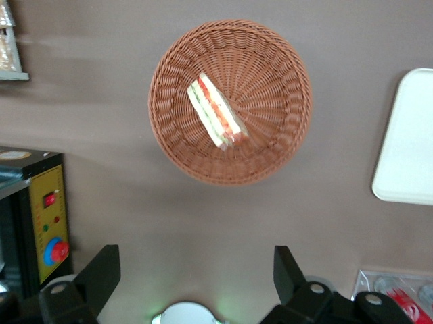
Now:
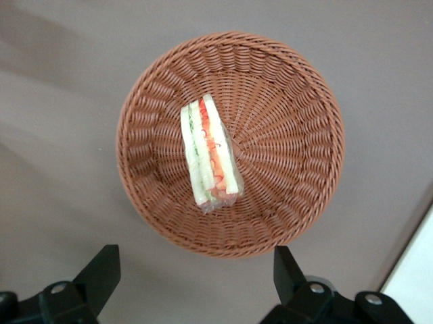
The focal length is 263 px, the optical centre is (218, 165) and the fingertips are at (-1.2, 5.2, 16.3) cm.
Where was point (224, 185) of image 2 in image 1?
[230, 129]
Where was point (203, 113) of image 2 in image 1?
[202, 87]
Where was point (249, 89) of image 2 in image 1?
[230, 59]
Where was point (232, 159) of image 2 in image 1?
[231, 112]
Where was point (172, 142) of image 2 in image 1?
[188, 115]
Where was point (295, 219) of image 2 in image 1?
[290, 141]
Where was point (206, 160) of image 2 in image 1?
[214, 117]
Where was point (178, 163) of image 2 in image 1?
[197, 128]
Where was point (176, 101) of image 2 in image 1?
[182, 85]
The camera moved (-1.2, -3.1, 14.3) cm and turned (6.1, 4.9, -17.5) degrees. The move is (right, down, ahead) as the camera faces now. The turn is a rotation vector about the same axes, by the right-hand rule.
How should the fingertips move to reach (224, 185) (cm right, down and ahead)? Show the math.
In image 1: (230, 129)
Lens distortion: small
Corrected for the turn = (230, 129) rotated by (-6.1, -4.9, 17.5) degrees = (214, 159)
Shift in y = 159 − 185 = -26 px
Pixels from centre = 159 − 165 = -6 px
Depth = (focal length × move down − pixels from centre × move ahead) / shift = (263 × (-3.1) − (-6) × 14.3) / (-26) = (-815.3 − (-85.8)) / (-26) = -729.5 / (-26) = 28.1 cm
Right of the camera = (x − centre x) × depth / focal length = (224 − 218) × 28.1 / 263 = 0.6 cm
Down from the camera = (y − centre y) × depth / focal length = (185 − 165) × 28.1 / 263 = 2.1 cm
From the fingertips = (right, down, depth) − fingertips = (0.6, 2.1, 28.1) − (-1.2, 5.2, 16.3) = (1.8, -3.1, 11.8) cm
Would closing now pinch that exact spot? no
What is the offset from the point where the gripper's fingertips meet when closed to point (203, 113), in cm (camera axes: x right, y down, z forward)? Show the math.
In image 1: (202, 87)
Lens distortion: small
Corrected for the turn = (202, 87) rotated by (-6.1, -4.9, 17.5) degrees = (200, 111)
Shift in x = 200 − 203 = -3 px, too small to triangulate
Depth by eye ≈ 30.9 cm
Right of the camera = (x − centre x) × depth / focal length = (203 − 218) × 30.9 / 263 = -1.8 cm
Down from the camera = (y − centre y) × depth / focal length = (113 − 165) × 30.9 / 263 = -6.1 cm
From the fingertips = (right, down, depth) − fingertips = (-1.8, -6.1, 30.9) − (-1.2, 5.2, 16.3) = (-0.6, -11.3, 14.6) cm
Would closing now pinch that exact spot? no
